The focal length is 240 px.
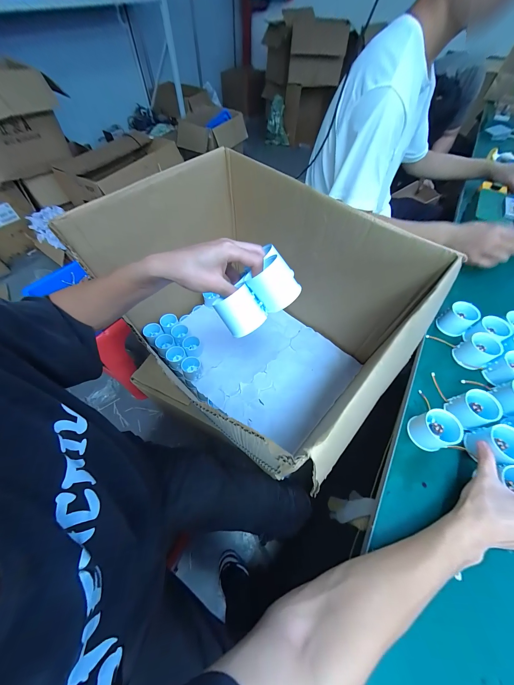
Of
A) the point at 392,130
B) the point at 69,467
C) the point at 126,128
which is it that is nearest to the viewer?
the point at 69,467

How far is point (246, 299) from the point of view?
0.951ft

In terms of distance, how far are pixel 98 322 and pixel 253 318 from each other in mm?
251

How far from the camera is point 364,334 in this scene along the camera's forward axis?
2.101 feet

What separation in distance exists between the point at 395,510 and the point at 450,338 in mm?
370

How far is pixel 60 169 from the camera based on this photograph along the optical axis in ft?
4.357

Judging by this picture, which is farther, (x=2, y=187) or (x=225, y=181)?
(x=2, y=187)

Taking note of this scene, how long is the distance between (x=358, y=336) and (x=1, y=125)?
6.170 feet

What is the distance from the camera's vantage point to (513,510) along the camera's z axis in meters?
0.289

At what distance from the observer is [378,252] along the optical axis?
462mm

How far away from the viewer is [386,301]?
53.7cm

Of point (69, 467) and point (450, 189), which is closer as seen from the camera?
point (69, 467)

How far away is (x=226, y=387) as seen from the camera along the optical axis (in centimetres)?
67.1

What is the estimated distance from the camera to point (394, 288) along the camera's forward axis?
50.0cm

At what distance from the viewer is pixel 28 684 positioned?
14.2 cm

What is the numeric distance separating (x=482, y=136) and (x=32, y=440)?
1.922 meters

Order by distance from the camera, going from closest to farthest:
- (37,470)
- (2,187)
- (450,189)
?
(37,470) → (2,187) → (450,189)

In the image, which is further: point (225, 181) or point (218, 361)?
point (218, 361)

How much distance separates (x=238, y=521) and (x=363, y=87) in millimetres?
1022

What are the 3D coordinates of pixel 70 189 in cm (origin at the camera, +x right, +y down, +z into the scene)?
(-109.7, -90.1, 138.8)

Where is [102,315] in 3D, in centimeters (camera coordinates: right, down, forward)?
(-23.3, -4.1, 35.7)

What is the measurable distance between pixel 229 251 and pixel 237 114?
2.252 meters

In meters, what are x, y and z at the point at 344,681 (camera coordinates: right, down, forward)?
(0.075, 0.292, 0.203)
